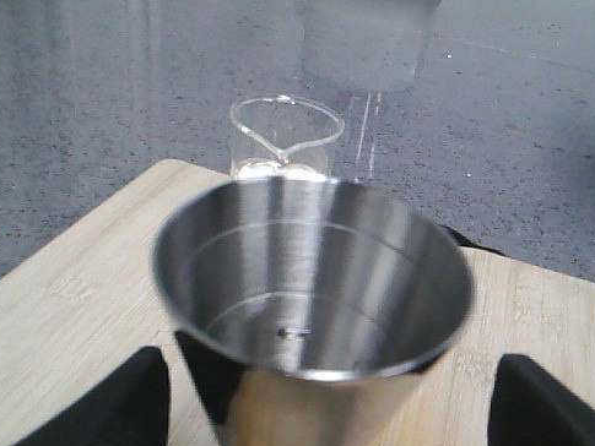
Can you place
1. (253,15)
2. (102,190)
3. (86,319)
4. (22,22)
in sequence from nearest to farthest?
(86,319) → (102,190) → (22,22) → (253,15)

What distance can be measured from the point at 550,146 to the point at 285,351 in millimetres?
426

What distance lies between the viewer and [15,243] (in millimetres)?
294

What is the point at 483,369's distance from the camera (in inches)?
9.31

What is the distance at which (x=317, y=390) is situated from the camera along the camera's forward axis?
0.074 m

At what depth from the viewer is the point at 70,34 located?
1.774ft

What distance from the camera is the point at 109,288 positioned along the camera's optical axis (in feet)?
0.824

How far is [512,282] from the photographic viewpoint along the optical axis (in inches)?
11.37

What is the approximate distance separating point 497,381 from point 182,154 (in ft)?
1.010

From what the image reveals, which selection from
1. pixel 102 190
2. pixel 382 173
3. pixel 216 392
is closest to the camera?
pixel 216 392

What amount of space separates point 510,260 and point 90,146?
25.7cm

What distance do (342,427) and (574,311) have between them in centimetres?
22.8

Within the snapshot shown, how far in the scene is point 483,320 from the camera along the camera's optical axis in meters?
0.263

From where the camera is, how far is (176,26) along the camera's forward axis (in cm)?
60.7

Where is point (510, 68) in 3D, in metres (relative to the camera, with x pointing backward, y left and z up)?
(-0.652, -0.234, 0.170)

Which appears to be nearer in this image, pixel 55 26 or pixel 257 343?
pixel 257 343

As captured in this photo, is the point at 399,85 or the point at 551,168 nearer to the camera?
the point at 551,168

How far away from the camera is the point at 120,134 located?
1.311 ft

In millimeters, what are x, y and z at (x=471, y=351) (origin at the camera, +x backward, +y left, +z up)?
(-245, -72, -53)

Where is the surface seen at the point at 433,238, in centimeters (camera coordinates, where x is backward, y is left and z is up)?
(-10.3, -2.3, -0.3)

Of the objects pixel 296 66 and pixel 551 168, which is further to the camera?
pixel 296 66

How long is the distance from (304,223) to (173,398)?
0.397 ft

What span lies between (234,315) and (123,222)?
190mm
